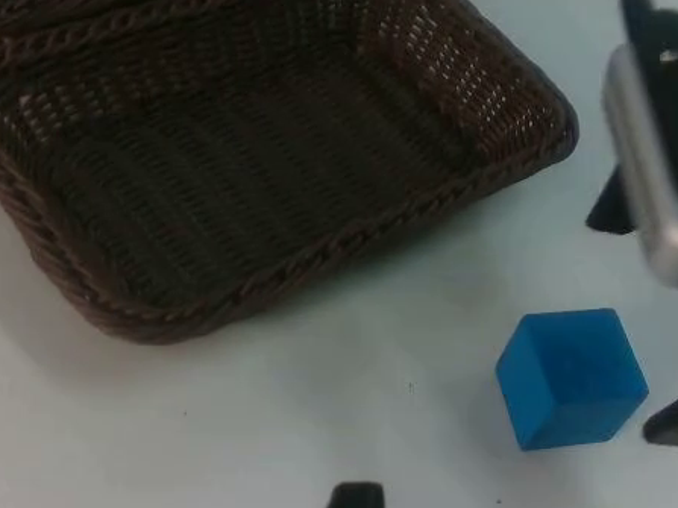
Where along the depth axis is the blue cube at (571, 378), counting from the camera? 42.1 cm
what is distance of pixel (73, 254) to the camera 40.5 cm
How far are pixel (440, 76) and the blue cube at (571, 378) from each other? 22.8 cm
Depth estimate for pixel (326, 87), please. 57.3 cm
